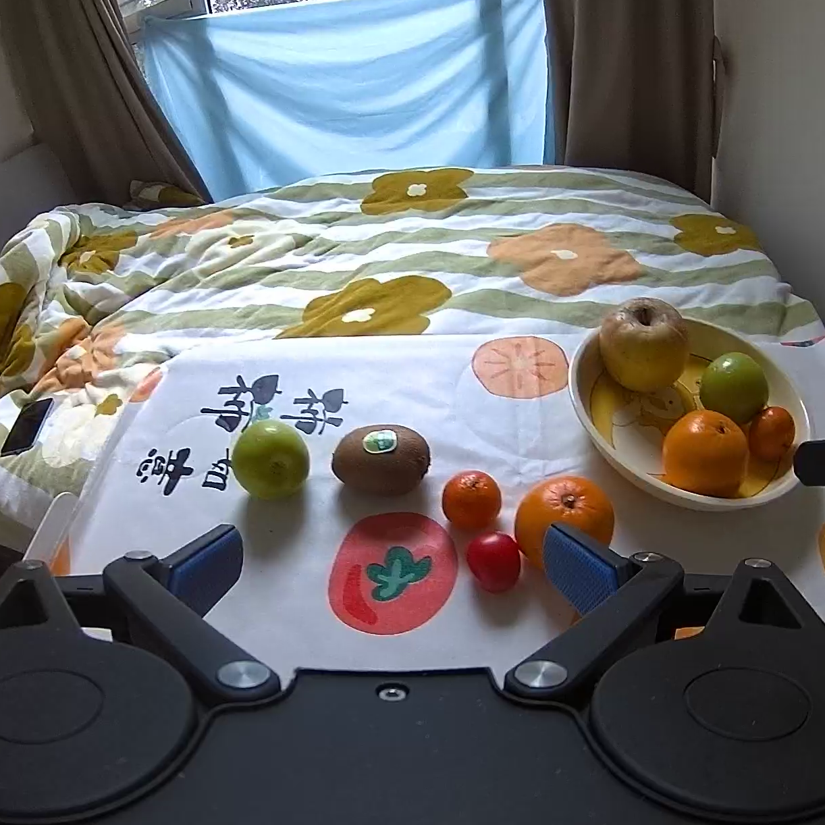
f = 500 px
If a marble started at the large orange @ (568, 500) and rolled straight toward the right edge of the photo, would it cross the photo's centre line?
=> No
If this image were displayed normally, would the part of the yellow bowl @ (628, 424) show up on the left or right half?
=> Right
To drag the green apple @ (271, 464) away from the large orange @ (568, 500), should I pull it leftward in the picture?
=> Yes
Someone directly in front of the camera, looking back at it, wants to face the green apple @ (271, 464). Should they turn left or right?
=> Right
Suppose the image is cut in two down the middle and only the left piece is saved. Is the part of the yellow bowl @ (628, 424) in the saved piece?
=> No
